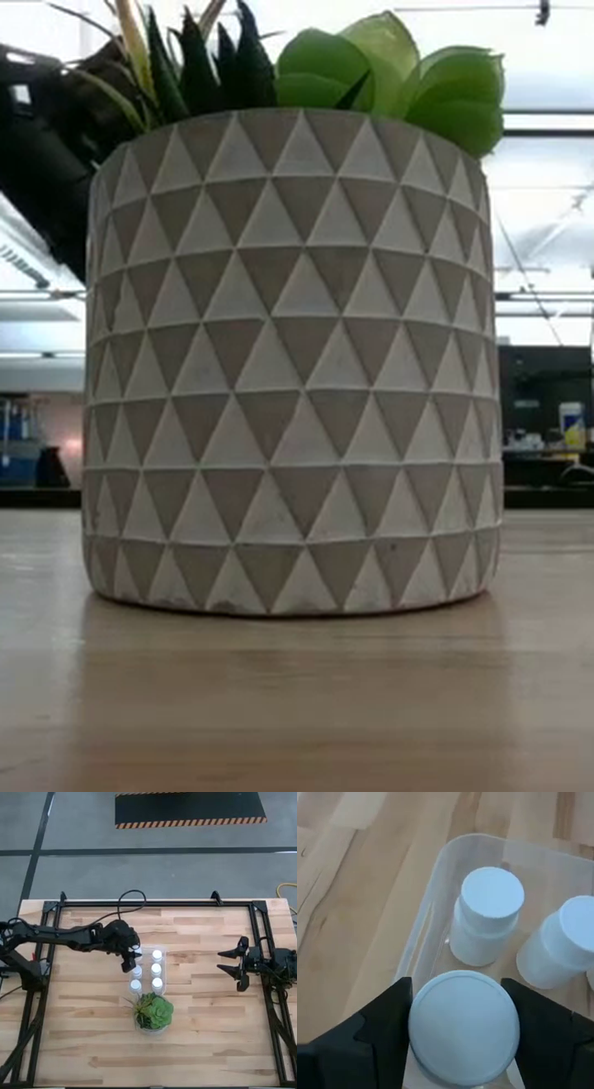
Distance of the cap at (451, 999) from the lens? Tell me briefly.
I'd estimate 89 millimetres.
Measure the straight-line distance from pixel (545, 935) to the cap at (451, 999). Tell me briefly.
It comes to 107 millimetres.
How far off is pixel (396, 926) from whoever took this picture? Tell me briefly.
I'd estimate 224 millimetres.
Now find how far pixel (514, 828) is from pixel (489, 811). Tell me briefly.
They're about 34 millimetres apart.
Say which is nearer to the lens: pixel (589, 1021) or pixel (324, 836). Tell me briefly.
Should be pixel (589, 1021).
